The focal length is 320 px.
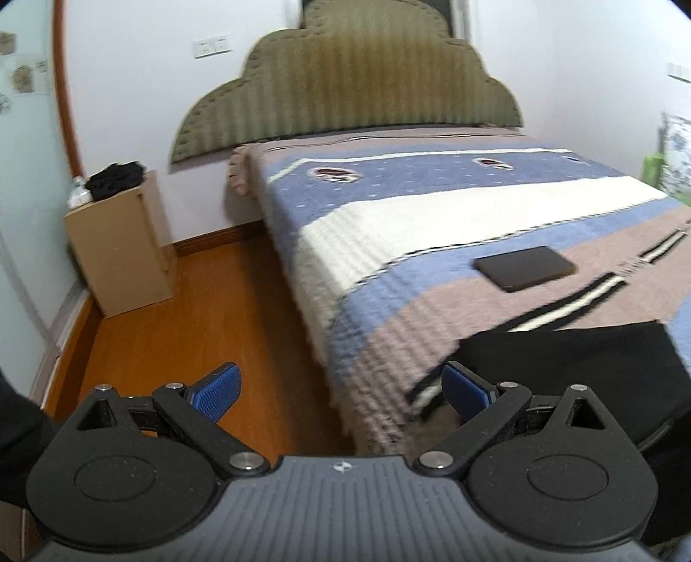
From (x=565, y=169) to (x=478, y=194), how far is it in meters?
0.63

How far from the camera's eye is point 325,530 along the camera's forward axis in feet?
0.14

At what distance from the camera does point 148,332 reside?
110.6cm

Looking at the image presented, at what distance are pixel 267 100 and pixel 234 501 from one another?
63.12 inches

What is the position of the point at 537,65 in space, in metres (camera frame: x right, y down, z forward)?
(1.481, -1.696, 1.701)

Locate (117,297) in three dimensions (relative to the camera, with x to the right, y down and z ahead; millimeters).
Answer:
(-969, 40, 1153)

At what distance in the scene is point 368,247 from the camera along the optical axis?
0.47 meters

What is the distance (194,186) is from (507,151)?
144.3cm

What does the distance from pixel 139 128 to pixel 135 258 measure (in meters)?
0.66

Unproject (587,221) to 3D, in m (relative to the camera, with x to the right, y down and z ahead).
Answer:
(0.521, -0.140, 0.535)

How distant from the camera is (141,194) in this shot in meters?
1.01

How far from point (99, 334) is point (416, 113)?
6.375ft

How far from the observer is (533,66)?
169.9 cm

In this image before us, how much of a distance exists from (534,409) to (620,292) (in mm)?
417

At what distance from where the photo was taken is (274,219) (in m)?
0.84

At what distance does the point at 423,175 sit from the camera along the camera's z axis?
0.78 meters

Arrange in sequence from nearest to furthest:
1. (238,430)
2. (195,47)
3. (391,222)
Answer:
1. (391,222)
2. (238,430)
3. (195,47)

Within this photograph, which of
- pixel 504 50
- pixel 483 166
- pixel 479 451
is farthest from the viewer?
pixel 504 50

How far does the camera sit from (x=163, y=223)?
4.417 feet

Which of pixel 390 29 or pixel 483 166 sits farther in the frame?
pixel 390 29

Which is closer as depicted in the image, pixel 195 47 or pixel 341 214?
pixel 341 214

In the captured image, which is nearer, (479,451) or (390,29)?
(479,451)

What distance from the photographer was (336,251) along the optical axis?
498 millimetres
